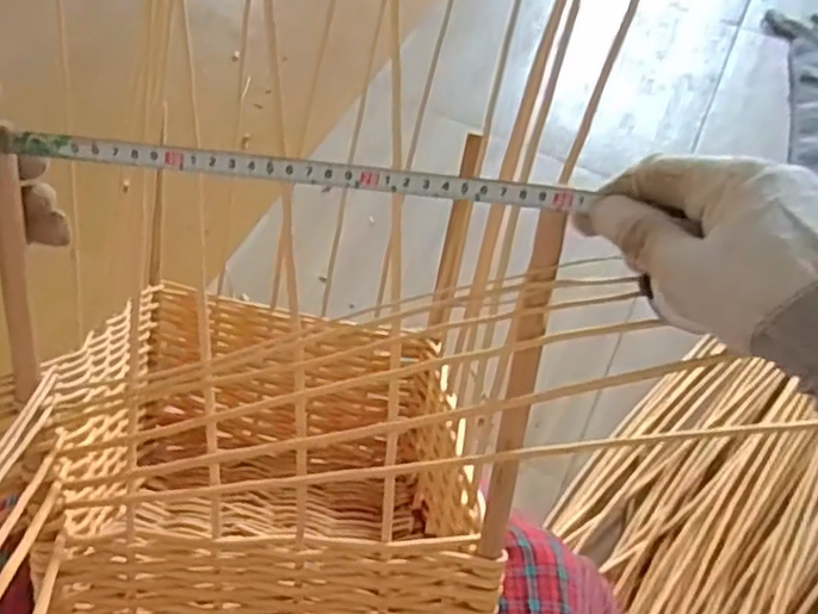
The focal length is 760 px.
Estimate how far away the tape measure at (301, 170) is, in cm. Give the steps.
Edge pixels: (12, 140), (586, 203)
Real span ≈ 29.6 cm
Apparent span = √((586 - 12)² + (203 - 140)²) = 577 px
Depth = focal length · real span / apparent span = 760 · 29.6 / 577 = 39.0 cm
